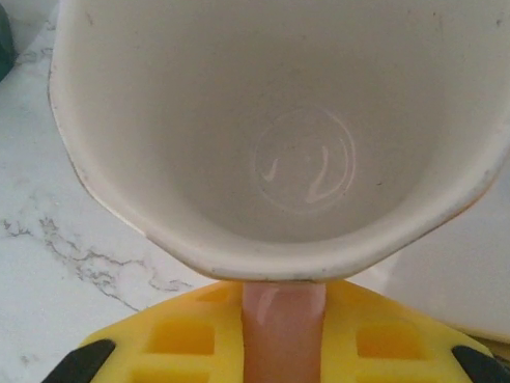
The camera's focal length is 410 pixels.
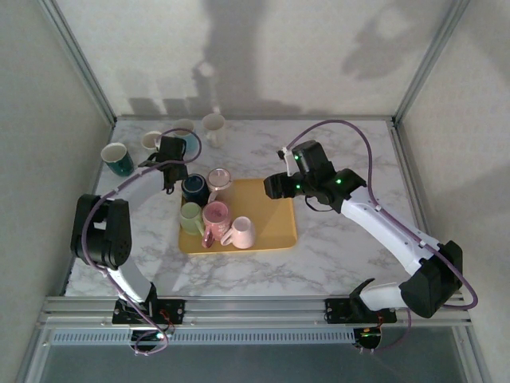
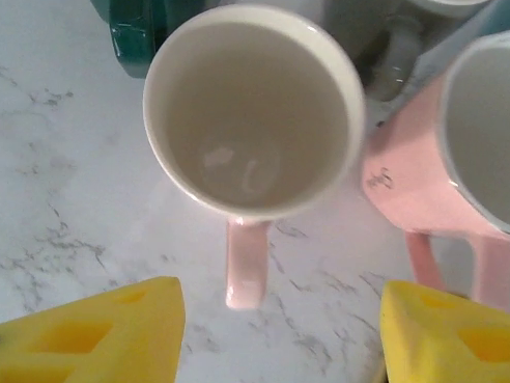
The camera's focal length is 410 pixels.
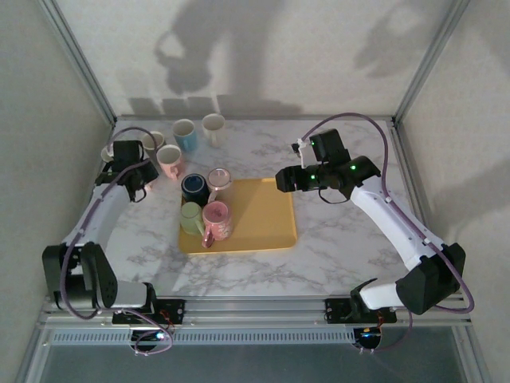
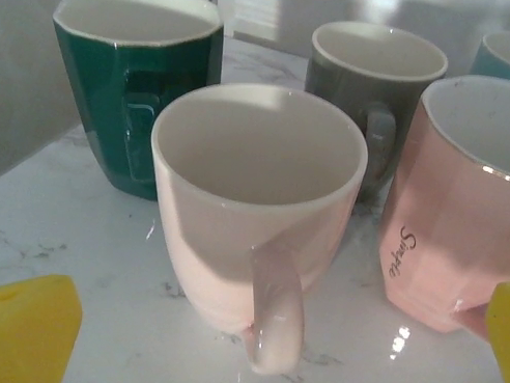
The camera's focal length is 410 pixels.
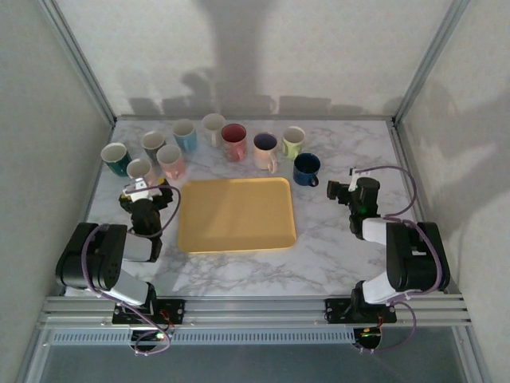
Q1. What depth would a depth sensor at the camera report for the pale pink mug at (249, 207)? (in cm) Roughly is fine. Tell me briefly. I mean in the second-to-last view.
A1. Estimated at 13cm.

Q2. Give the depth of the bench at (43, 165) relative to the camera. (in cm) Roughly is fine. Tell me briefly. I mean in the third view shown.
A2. Its depth is about 23cm.

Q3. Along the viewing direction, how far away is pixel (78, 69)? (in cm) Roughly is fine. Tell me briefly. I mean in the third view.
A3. Around 24cm.

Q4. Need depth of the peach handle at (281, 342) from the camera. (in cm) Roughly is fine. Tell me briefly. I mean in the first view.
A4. Around 8cm.

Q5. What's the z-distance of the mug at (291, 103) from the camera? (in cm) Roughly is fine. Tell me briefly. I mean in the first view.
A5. That's 13cm.

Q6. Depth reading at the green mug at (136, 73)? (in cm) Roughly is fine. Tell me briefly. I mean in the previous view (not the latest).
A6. 19cm from the camera.

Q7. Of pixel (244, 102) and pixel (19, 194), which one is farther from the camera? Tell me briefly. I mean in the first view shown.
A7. It would be pixel (19, 194).

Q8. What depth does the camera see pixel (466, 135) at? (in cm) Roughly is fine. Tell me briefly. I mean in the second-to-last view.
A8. Maybe 18cm.

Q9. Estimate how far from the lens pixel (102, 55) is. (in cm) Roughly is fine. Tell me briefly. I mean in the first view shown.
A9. Close to 8cm.

